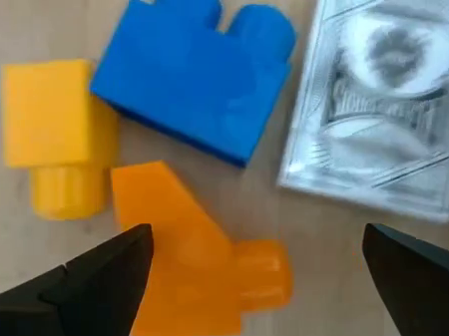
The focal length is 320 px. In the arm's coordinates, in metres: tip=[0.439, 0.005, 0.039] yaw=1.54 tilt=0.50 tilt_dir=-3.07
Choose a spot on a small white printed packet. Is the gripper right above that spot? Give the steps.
Small white printed packet: pixel (392, 108)
Going straight down, the gripper lands at: (256, 235)
Gap right in the image ≈ 0.052 m
Gap up in the image ≈ 0.048 m
Image right, in the arm's axes = (cos(yaw), sin(yaw)) = (cos(1.54), sin(1.54)) = (0.031, 1.000)
Image up, in the arm's axes = (-sin(yaw), cos(yaw)) = (-1.000, 0.031)
Move = gap right × image right + gap up × image up = 0.052 × (0.031, 1.000) + 0.048 × (-1.000, 0.031) = (-0.046, 0.053) m
New position = tip + move = (0.439, 0.005) + (-0.046, 0.053) = (0.393, 0.058) m
Length of the move = √((-0.046)² + 0.053²) = 0.070 m
Lined up (within 0.02 m)? 0.070 ≥ 0.02, so no
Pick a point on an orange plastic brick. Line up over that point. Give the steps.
Orange plastic brick: pixel (195, 261)
Going straight down, the gripper lands at: (256, 235)
Gap right in the image ≈ -0.022 m
Gap up in the image ≈ -0.009 m
Image right, in the arm's axes = (cos(yaw), sin(yaw)) = (cos(1.54), sin(1.54)) = (0.031, 1.000)
Image up, in the arm's axes = (-sin(yaw), cos(yaw)) = (-1.000, 0.031)
Move = gap right × image right + gap up × image up = -0.022 × (0.031, 1.000) + (-0.009) × (-1.000, 0.031) = (0.008, -0.022) m
New position = tip + move = (0.439, 0.005) + (0.008, -0.022) = (0.447, -0.017) m
Length of the move = √(0.008² + (-0.022)²) = 0.023 m
Lined up to begin with (within 0.02 m)? 0.023 ≥ 0.02, so no
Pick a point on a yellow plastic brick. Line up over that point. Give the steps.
Yellow plastic brick: pixel (56, 132)
Going straight down, the gripper lands at: (256, 235)
Gap right in the image ≈ -0.072 m
Gap up in the image ≈ 0.036 m
Image right, in the arm's axes = (cos(yaw), sin(yaw)) = (cos(1.54), sin(1.54)) = (0.031, 1.000)
Image up, in the arm's axes = (-sin(yaw), cos(yaw)) = (-1.000, 0.031)
Move = gap right × image right + gap up × image up = -0.072 × (0.031, 1.000) + 0.036 × (-1.000, 0.031) = (-0.038, -0.071) m
New position = tip + move = (0.439, 0.005) + (-0.038, -0.071) = (0.401, -0.066) m
Length of the move = √((-0.038)² + (-0.071)²) = 0.081 m
Lined up to begin with (within 0.02 m)? 0.081 ≥ 0.02, so no
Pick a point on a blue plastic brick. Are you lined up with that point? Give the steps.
Blue plastic brick: pixel (193, 77)
Going straight down, the gripper lands at: (256, 235)
Gap right in the image ≈ -0.023 m
Gap up in the image ≈ 0.055 m
Image right, in the arm's axes = (cos(yaw), sin(yaw)) = (cos(1.54), sin(1.54)) = (0.031, 1.000)
Image up, in the arm's axes = (-sin(yaw), cos(yaw)) = (-1.000, 0.031)
Move = gap right × image right + gap up × image up = -0.023 × (0.031, 1.000) + 0.055 × (-1.000, 0.031) = (-0.056, -0.021) m
New position = tip + move = (0.439, 0.005) + (-0.056, -0.021) = (0.383, -0.016) m
Length of the move = √((-0.056)² + (-0.021)²) = 0.060 m
Lined up (within 0.02 m)? 0.060 ≥ 0.02, so no
